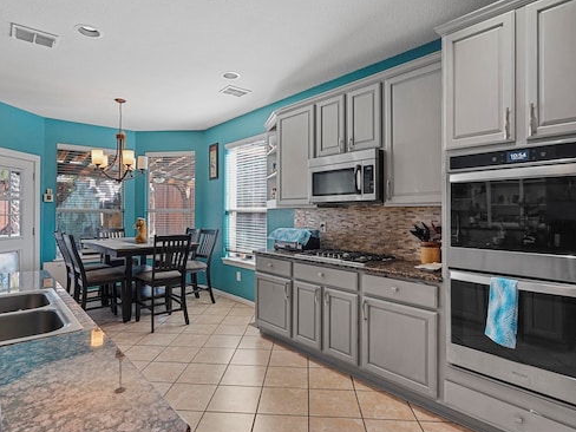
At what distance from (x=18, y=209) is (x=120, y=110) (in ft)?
5.87

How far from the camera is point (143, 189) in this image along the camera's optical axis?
574 centimetres

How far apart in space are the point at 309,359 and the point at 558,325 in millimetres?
1842

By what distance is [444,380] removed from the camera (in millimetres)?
2188

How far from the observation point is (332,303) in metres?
2.85

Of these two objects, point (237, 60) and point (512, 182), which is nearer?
point (512, 182)

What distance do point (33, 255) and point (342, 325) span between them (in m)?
4.22

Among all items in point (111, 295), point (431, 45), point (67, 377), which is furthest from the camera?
point (111, 295)

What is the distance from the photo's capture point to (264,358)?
123 inches

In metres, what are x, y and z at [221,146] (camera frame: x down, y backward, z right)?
(-0.99, -5.31, -0.96)

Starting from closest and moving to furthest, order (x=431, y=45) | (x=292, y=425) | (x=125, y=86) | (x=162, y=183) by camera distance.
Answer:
(x=292, y=425) → (x=431, y=45) → (x=125, y=86) → (x=162, y=183)

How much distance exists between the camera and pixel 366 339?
2600 mm

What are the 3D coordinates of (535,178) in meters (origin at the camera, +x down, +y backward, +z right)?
(-0.18, -1.83, 1.20)

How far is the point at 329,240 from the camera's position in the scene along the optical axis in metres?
3.67

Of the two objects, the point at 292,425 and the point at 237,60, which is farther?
the point at 237,60

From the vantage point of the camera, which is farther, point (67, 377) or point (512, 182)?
point (512, 182)

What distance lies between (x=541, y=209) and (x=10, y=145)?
17.5 feet

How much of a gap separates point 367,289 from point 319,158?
1214mm

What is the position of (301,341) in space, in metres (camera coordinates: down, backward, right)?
(1.04, -3.13, 0.11)

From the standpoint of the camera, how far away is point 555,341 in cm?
178

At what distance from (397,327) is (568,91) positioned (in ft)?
5.15

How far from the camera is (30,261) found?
4.75 metres

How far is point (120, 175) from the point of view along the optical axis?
15.0 ft
